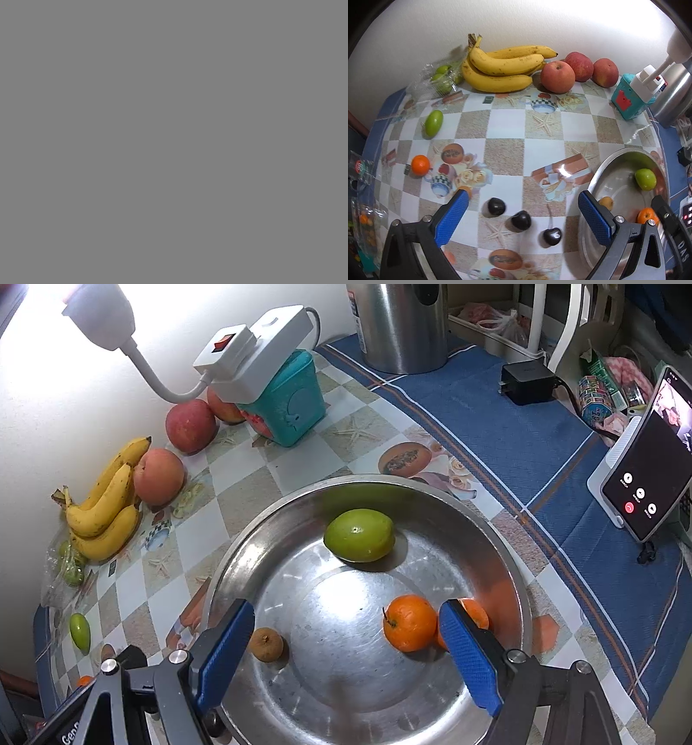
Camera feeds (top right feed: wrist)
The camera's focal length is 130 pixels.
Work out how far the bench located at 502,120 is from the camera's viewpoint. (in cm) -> 23.5 cm
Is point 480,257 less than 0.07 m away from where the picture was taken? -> no
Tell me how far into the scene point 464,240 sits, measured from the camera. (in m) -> 0.164 m
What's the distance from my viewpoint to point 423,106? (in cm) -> 27.6 cm
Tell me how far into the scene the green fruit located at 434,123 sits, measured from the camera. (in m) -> 0.214 m
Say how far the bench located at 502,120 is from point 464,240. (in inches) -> 8.6 in
